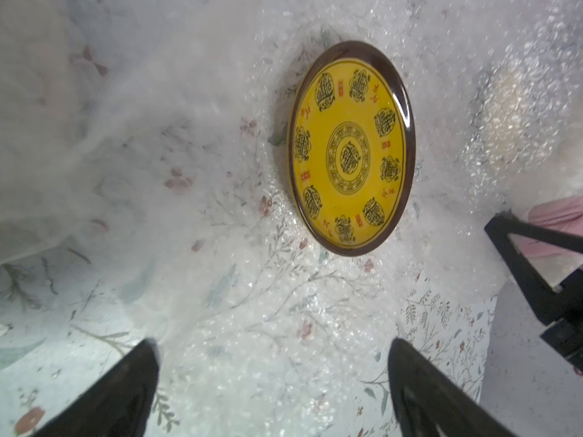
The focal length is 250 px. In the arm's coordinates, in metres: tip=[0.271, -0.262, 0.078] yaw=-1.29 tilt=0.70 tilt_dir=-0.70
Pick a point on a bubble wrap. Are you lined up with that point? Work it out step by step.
Bubble wrap: at (245, 297)
Where the gripper would land, going straight down: (209, 288)
Error right in the image ≈ 0.023 m
Error up in the image ≈ -0.011 m
Image right, in the arm's axes = (cos(yaw), sin(yaw)) = (cos(-1.29), sin(-1.29)) = (0.277, -0.961)
Image up, in the arm's axes = (-sin(yaw), cos(yaw)) = (0.961, 0.277)
Move = error right * image right + error up * image up = 0.023 * (0.277, -0.961) + (-0.011) * (0.961, 0.277) = (-0.004, -0.025) m
Goal = tip + move = (0.271, -0.262) + (-0.004, -0.025) = (0.267, -0.287) m
Length of the move = sqrt((-0.004)^2 + (-0.025)^2) = 0.025 m
Lined up (within 0.02 m)? 0.025 >= 0.02, so no
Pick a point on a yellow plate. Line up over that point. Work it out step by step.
Yellow plate: at (351, 147)
Where the gripper would land, going straight down: (209, 288)
Error right in the image ≈ 0.117 m
Error up in the image ≈ 0.084 m
Image right, in the arm's axes = (cos(yaw), sin(yaw)) = (cos(-1.29), sin(-1.29)) = (0.277, -0.961)
Image up, in the arm's axes = (-sin(yaw), cos(yaw)) = (0.961, 0.277)
Move = error right * image right + error up * image up = 0.117 * (0.277, -0.961) + 0.084 * (0.961, 0.277) = (0.113, -0.089) m
Goal = tip + move = (0.271, -0.262) + (0.113, -0.089) = (0.384, -0.351) m
Length of the move = sqrt(0.113^2 + (-0.089)^2) = 0.144 m
Already lined up (within 0.02 m)? 0.144 >= 0.02, so no
